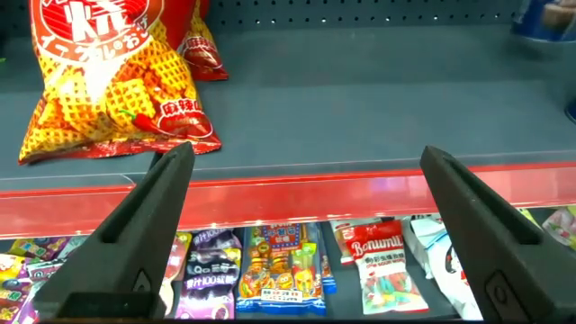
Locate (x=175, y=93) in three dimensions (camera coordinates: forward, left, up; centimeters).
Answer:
(24.3, 9.2, 6.0)

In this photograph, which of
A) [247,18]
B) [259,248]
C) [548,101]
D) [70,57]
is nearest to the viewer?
[70,57]

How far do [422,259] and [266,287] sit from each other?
292mm

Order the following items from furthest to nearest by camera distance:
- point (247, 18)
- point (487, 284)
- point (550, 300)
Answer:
point (247, 18), point (487, 284), point (550, 300)

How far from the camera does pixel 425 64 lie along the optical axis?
37.1cm

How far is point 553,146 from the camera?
0.844ft

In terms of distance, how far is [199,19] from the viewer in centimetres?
33.8

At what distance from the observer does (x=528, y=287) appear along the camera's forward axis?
0.068 meters

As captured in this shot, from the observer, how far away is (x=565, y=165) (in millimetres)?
242

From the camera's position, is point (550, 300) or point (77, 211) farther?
point (77, 211)

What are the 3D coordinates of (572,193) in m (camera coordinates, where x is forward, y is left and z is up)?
(0.252, -0.248, -0.024)

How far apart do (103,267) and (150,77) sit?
0.661 feet

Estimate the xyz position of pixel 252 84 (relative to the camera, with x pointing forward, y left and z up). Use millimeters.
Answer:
(338, 40, 94)

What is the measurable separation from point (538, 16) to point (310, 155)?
334 millimetres

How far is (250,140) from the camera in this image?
0.876ft

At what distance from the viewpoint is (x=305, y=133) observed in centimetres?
27.4

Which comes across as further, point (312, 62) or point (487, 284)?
point (312, 62)

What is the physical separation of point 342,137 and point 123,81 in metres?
0.186

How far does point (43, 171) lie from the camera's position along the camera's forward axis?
24.2 centimetres

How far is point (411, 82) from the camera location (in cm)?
33.9

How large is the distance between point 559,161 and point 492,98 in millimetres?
94

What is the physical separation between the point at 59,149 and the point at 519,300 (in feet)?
1.006
